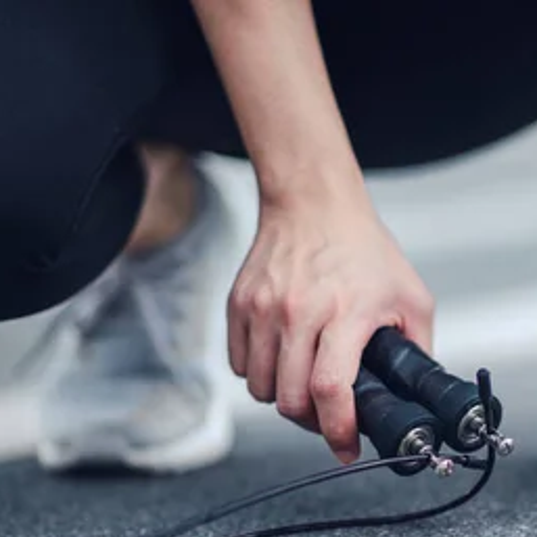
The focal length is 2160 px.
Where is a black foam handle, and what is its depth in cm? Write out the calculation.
Position in the image: (425, 383)
Endpoints: (370, 339), (483, 441)
Span in pixels = sqrt((483 - 370)**2 + (441 - 339)**2) = 152 px
Physical span ~ 8.4 cm
Distance from the camera = focal length * physical span / span in pixels = 2160 * 8.4 / 152 = 119.4 cm
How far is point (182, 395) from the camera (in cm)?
146.5
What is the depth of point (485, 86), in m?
1.423
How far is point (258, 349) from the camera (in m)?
1.206
